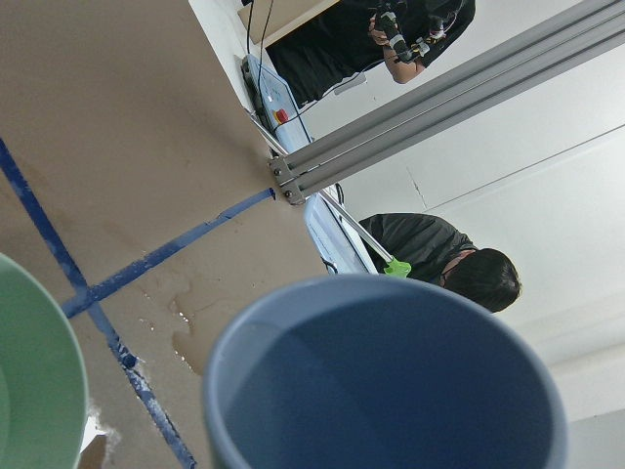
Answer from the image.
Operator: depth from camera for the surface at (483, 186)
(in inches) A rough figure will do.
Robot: The camera is 94 inches from the surface at (483, 186).
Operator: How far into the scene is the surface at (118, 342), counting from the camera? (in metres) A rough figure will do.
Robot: Looks like 0.27 metres.
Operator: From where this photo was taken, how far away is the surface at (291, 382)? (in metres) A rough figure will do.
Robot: It's about 0.17 metres away.
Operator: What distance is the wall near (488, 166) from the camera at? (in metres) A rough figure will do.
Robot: Close to 2.35 metres.
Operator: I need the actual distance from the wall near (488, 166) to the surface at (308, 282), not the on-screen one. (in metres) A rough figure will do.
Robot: 2.40 metres
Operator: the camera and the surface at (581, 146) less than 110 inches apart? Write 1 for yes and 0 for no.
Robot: 1
